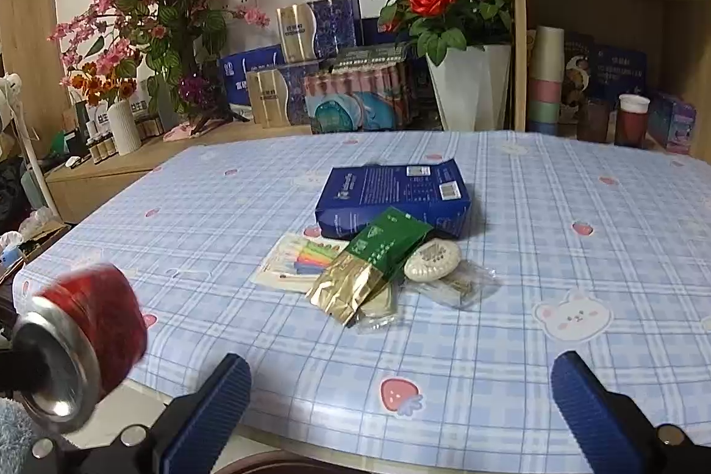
Prompt: Mirror the photo across its vertical centre line. From the packet @ (370,262), which way is the lid @ (638,105) now, right or left?
Response: Left.

Prompt: First claim: the lid @ (638,105) is not nearer the camera than the packet @ (370,262). Second claim: the packet @ (370,262) is not nearer the camera than the lid @ (638,105). Which is accurate, the first claim or the second claim?
Response: The first claim.

Prompt: Sweeping the packet @ (370,262) away from the lid @ (638,105) means moving it which way in the image, right or left?
Response: Left.

